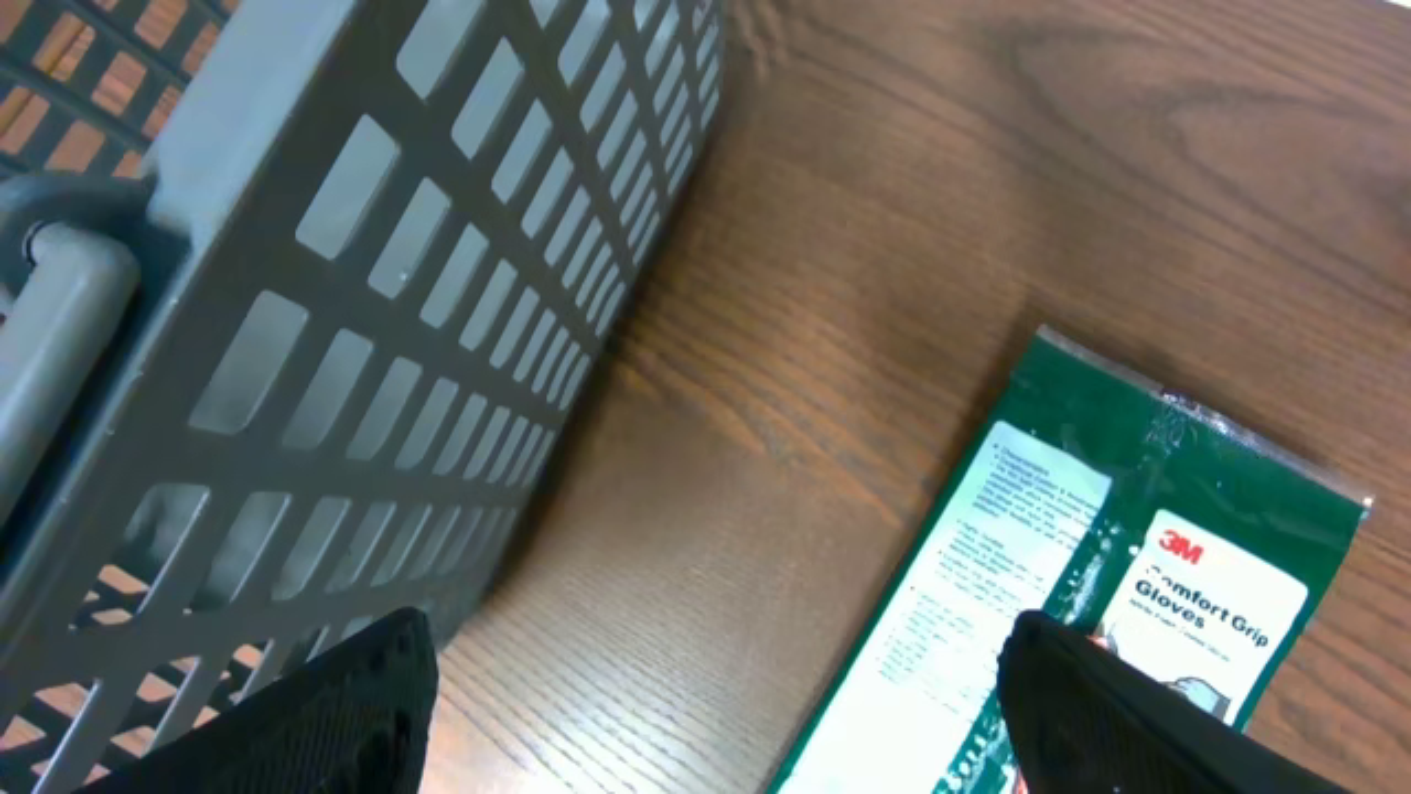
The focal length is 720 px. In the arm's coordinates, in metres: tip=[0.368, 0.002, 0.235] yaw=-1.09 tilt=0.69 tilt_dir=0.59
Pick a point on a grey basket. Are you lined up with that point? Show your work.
Grey basket: at (424, 155)
Where the gripper would land, going straight down: (754, 592)
Offset right in the image ≈ -0.065 m
Offset up in the image ≈ 0.097 m
Image right, in the arm's axes = (cos(yaw), sin(yaw)) = (cos(-1.09), sin(-1.09)) = (0.462, -0.887)
Image up, in the arm's axes = (-sin(yaw), cos(yaw)) = (0.887, 0.462)
Move = offset right × image right + offset up × image up = -0.065 × (0.462, -0.887) + 0.097 × (0.887, 0.462) = (0.056, 0.102) m
Target = tip + move = (0.368, 0.002) + (0.056, 0.102) = (0.424, 0.104) m
Distance to move = √(0.056² + 0.102²) = 0.116 m
Lined up (within 0.02 m)? 0.116 ≥ 0.02, so no
